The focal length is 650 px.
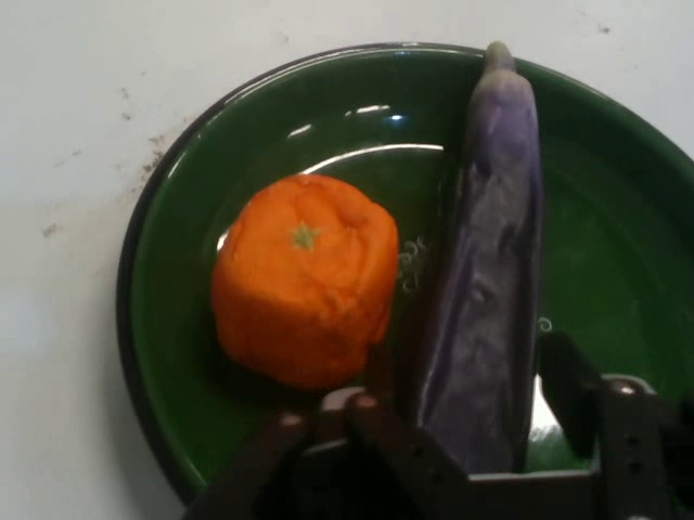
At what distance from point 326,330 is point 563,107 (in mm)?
160

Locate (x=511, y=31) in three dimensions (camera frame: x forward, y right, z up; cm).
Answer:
(34.3, 8.5, 11.8)

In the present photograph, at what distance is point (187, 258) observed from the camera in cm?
22.8

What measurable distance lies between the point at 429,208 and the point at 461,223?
1.99 inches

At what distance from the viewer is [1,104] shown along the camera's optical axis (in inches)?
10.76

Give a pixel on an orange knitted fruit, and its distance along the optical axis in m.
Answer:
[305, 283], 0.189 m

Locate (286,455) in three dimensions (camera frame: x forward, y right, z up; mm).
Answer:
(118, -11, -35)

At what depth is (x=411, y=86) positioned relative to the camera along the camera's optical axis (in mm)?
284

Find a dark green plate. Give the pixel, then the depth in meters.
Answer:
(184,271), 0.226 meters

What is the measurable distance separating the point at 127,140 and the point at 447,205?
0.134 metres

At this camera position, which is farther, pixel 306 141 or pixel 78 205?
pixel 306 141

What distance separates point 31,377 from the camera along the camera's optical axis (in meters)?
0.214

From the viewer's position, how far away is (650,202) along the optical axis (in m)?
0.273

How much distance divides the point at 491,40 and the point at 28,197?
230 mm

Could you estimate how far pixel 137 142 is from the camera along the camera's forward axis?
0.892ft

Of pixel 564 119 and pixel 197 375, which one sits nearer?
pixel 197 375

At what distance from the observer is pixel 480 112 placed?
0.823 ft

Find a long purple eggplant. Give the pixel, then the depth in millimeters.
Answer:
(488, 271), 211 millimeters

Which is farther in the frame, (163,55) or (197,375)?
(163,55)

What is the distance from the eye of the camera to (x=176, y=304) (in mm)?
217
